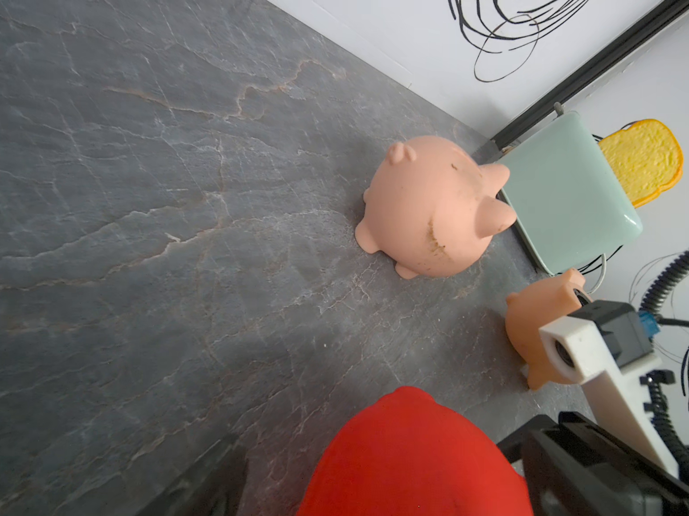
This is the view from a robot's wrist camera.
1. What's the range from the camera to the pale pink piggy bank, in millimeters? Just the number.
219
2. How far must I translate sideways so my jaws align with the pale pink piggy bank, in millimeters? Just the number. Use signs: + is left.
-38
